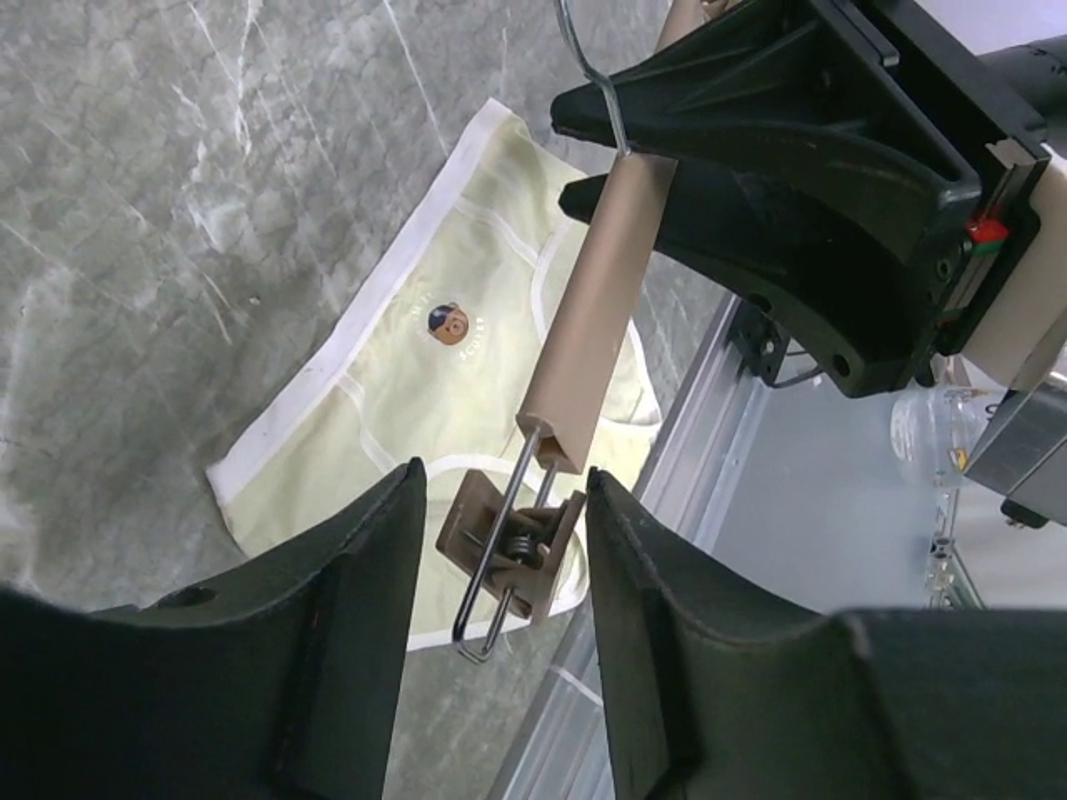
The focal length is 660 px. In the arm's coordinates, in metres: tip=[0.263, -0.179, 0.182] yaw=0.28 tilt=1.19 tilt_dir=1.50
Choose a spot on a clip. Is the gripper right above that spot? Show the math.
Clip: at (509, 547)
Going straight down, the gripper lands at: (493, 482)
Gap right in the image ≈ 0.003 m
Gap up in the image ≈ -0.014 m
Image right, in the arm's axes = (cos(yaw), sin(yaw)) = (cos(0.28), sin(0.28)) = (0.961, 0.276)
Image up, in the arm's axes = (-sin(yaw), cos(yaw)) = (-0.276, 0.961)
Move = gap right · image right + gap up · image up = 0.003 · (0.961, 0.276) + (-0.014) · (-0.276, 0.961) = (0.007, -0.013) m
Goal = tip + move = (0.263, -0.179) + (0.007, -0.013) = (0.270, -0.192) m
Distance to move = √(0.007² + (-0.013)²) = 0.015 m
Lined up (within 0.02 m)? 0.015 < 0.02, so yes
